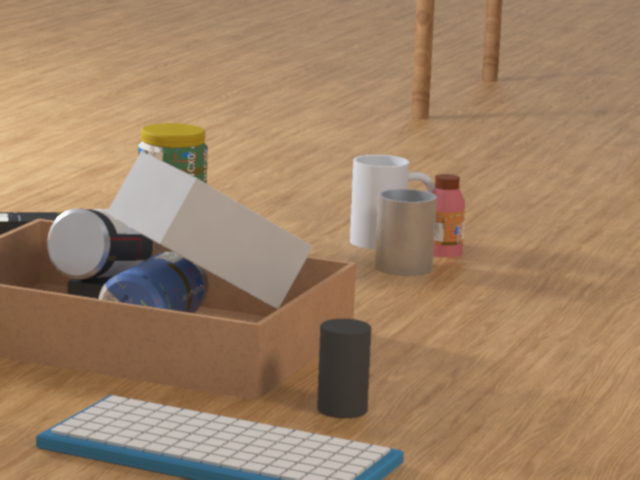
which nearer the can near (x=95, y=245) vs the keyboard near (x=210, y=445) = The keyboard.
viewer distance to the bottle near (x=448, y=216) = 2.67m.
closer one (the surface at (x=251, y=364), the surface at (x=379, y=187)) = The surface at (x=251, y=364).
the keyboard near (x=210, y=445) → the cylinder near (x=344, y=368) length = 0.18m.
depth reading for the cylinder near (x=344, y=368) = 2.08m.
the surface at (x=19, y=171) distance from lens = 3.04m.
